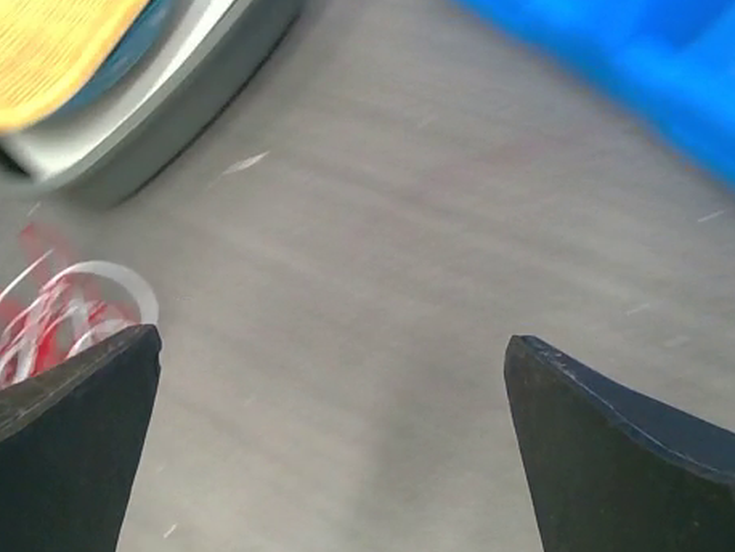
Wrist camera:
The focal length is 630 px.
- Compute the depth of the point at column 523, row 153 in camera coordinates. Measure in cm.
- 34.0 centimeters
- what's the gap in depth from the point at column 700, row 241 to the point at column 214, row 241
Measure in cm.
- 7.1 centimeters
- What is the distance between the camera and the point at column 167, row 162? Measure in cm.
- 39.5 centimeters
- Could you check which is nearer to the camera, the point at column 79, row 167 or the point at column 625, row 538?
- the point at column 625, row 538
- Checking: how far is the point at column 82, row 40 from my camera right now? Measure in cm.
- 34.9 centimeters
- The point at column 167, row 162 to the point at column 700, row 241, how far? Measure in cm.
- 30.5 centimeters
